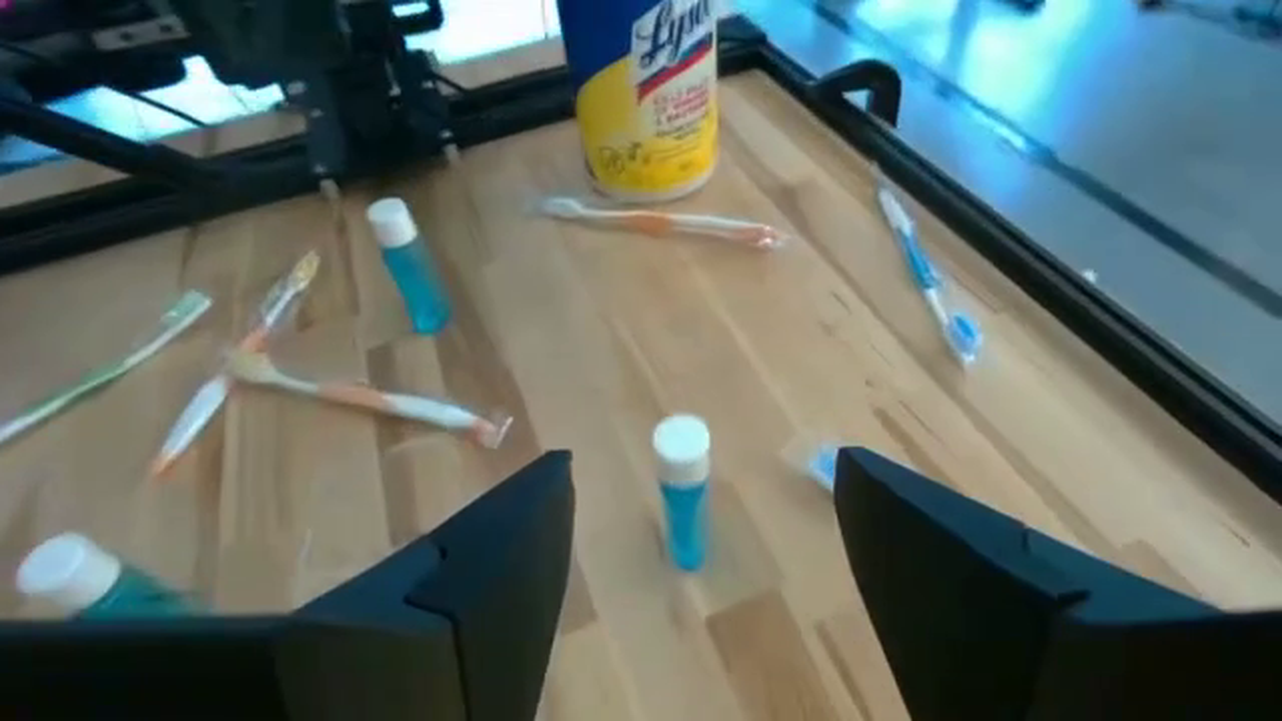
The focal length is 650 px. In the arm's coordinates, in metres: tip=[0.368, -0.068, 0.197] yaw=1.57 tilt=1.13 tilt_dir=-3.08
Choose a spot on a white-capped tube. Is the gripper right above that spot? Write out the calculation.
White-capped tube: pixel (682, 487)
Where the gripper would land: below the image
Gap right in the image ≈ -0.016 m
Gap up in the image ≈ 0.080 m
Image right, in the arm's axes = (cos(yaw), sin(yaw)) = (cos(1.57), sin(1.57)) = (0.001, 1.000)
Image up, in the arm's axes = (-sin(yaw), cos(yaw)) = (-1.000, 0.001)
Move = gap right × image right + gap up × image up = -0.016 × (0.001, 1.000) + 0.080 × (-1.000, 0.001) = (-0.080, -0.016) m
New position = tip + move = (0.368, -0.068) + (-0.080, -0.016) = (0.288, -0.084) m
Distance to move = √((-0.080)² + (-0.016)²) = 0.082 m
Lined up (within 0.02 m)? 0.082 ≥ 0.02, so no
